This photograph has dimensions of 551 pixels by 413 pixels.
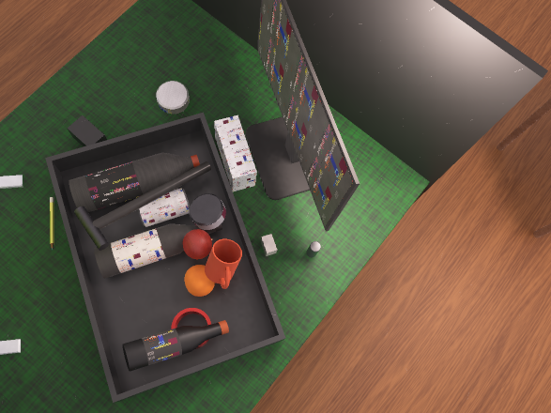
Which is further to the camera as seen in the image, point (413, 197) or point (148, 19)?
point (148, 19)

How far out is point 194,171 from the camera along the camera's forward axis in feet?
4.420

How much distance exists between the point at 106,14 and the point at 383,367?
1.781m

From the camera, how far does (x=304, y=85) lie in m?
1.095

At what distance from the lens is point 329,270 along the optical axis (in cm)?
137.2

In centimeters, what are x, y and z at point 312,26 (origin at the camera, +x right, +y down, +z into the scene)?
(8.6, -42.4, 129.6)

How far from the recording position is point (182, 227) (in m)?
1.309

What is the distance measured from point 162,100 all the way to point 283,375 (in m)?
1.031

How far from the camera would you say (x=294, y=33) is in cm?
106.3

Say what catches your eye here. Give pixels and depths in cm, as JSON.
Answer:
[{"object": "mug", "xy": [220, 267], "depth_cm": 121.9}, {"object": "box", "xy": [235, 153], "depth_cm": 134.1}, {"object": "hammer", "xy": [133, 206], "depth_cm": 127.8}, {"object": "block", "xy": [268, 244], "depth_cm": 134.2}]

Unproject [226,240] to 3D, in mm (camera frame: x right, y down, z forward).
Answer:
(-112, 79, 1250)

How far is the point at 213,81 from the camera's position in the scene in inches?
59.46

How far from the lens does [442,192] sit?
7.072 ft

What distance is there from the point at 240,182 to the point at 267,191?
0.278 ft

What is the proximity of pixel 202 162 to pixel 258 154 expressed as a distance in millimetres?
149

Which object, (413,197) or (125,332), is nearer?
(125,332)

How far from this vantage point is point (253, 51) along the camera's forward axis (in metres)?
1.550
